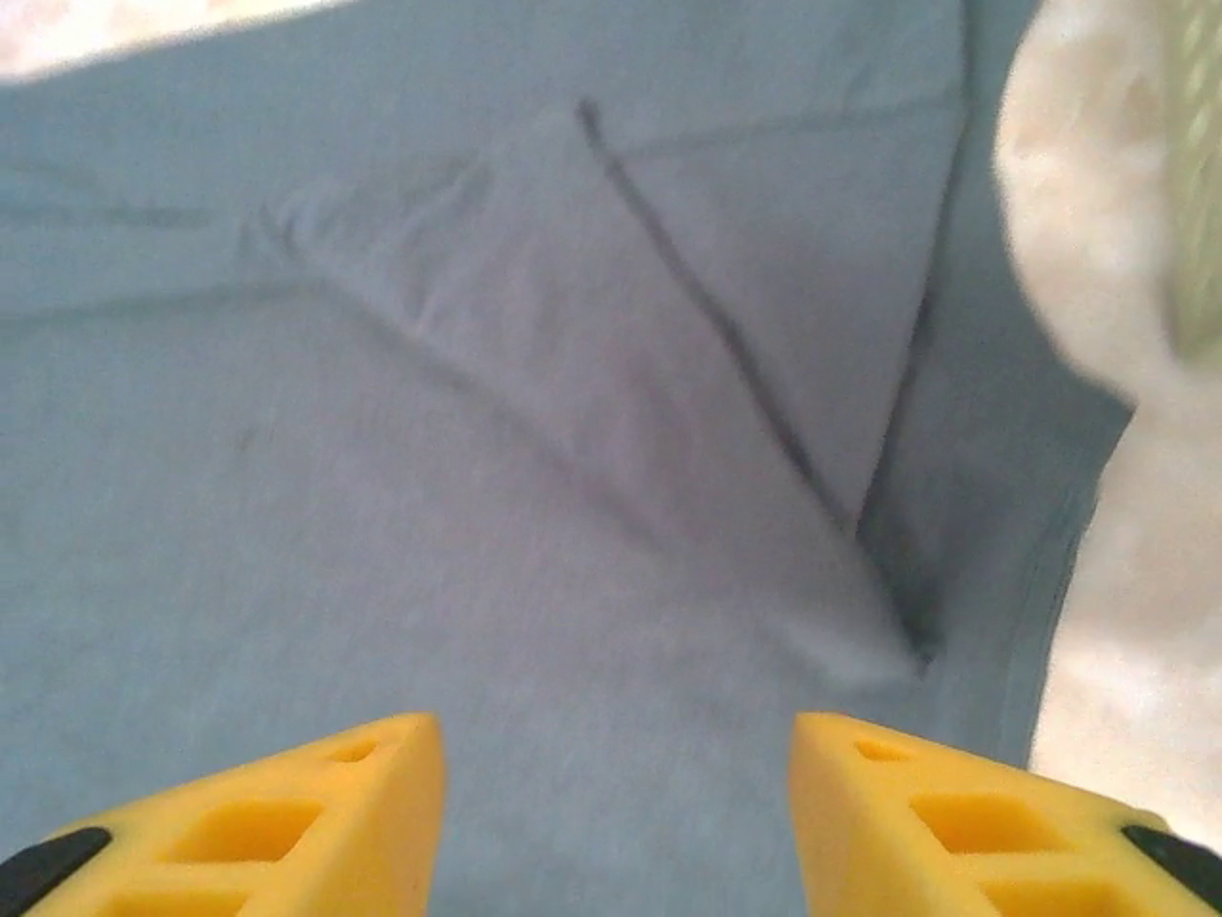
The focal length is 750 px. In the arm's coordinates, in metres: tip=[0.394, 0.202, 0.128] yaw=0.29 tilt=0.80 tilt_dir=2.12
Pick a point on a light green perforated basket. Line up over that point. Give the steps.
Light green perforated basket: pixel (1194, 48)
Where the gripper would land: (722, 728)
Offset right in the picture ≈ 0.136 m
Offset up in the picture ≈ 0.171 m
Picture right, in the arm's axes = (cos(yaw), sin(yaw)) = (cos(0.29), sin(0.29)) = (0.958, 0.286)
Picture up, in the arm's axes = (-sin(yaw), cos(yaw)) = (-0.286, 0.958)
Move = offset right × picture right + offset up × picture up = 0.136 × (0.958, 0.286) + 0.171 × (-0.286, 0.958) = (0.081, 0.203) m
New position = tip + move = (0.394, 0.202) + (0.081, 0.203) = (0.475, 0.405) m
Length of the move = √(0.081² + 0.203²) = 0.219 m
Lined up before moving (within 0.02 m)? 0.219 ≥ 0.02, so no
